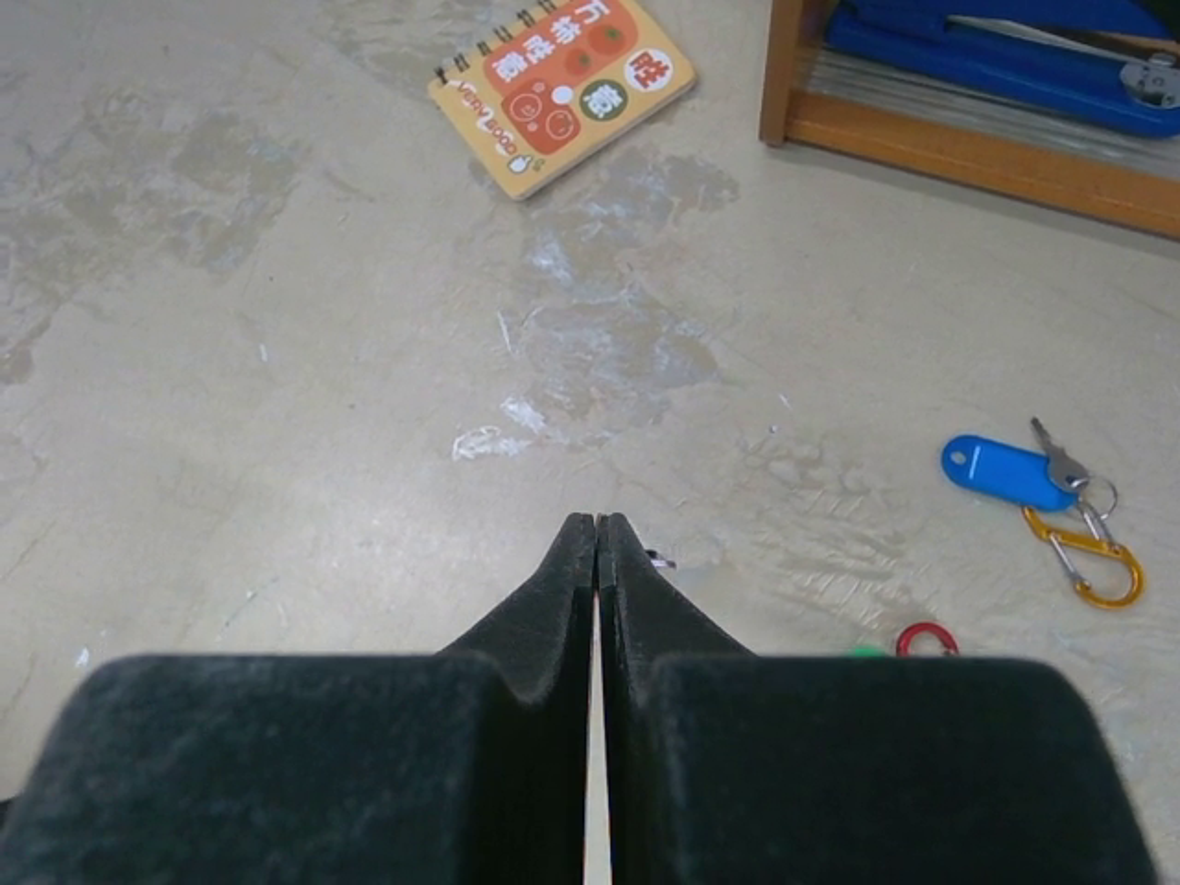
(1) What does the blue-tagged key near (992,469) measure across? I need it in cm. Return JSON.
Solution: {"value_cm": 2.0}
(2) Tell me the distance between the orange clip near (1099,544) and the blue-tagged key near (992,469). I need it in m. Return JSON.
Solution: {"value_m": 0.045}
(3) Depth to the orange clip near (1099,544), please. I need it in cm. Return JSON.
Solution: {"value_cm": 26.2}
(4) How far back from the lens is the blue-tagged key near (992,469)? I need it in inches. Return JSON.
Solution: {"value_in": 10.7}
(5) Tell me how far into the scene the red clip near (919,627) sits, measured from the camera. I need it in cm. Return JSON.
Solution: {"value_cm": 26.1}
